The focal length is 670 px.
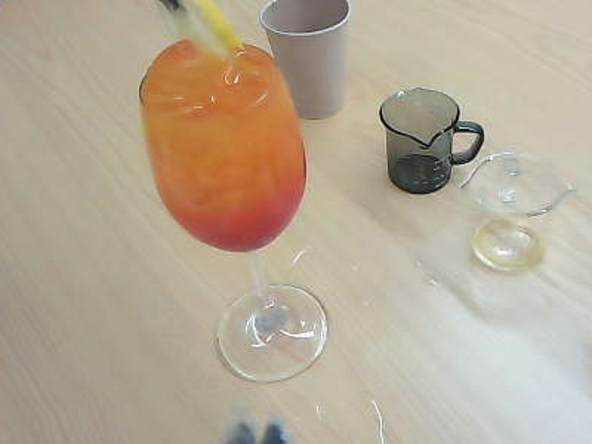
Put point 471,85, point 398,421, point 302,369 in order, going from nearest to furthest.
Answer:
point 398,421 < point 302,369 < point 471,85

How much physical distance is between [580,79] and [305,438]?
1.336 ft

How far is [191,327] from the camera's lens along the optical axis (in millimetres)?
464

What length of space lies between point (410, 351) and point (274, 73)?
0.211 m

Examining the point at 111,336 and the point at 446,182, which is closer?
the point at 111,336

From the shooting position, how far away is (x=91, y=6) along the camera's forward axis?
804 millimetres

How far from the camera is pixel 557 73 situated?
0.605 m

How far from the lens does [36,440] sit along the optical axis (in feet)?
1.389

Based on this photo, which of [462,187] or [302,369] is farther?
[462,187]

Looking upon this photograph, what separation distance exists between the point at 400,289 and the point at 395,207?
77 millimetres

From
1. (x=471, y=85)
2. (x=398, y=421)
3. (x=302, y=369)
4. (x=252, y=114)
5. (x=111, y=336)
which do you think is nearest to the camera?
(x=252, y=114)

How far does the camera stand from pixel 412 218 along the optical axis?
505 millimetres

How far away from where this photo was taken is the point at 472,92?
601mm

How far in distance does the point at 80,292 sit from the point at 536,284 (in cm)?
32.0

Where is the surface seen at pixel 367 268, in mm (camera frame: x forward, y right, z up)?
(478, 51, -33)

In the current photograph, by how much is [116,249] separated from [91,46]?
314 millimetres

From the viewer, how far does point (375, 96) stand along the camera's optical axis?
2.013 ft

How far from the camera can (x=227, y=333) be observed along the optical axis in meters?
0.454

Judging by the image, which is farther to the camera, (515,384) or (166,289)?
(166,289)

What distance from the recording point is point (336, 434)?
1.308 ft

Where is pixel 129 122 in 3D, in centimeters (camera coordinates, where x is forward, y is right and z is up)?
(63.4, -15.6, 9.4)

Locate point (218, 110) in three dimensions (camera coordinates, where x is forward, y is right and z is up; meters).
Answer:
(0.292, -0.034, 0.049)

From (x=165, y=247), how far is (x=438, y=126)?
0.230m
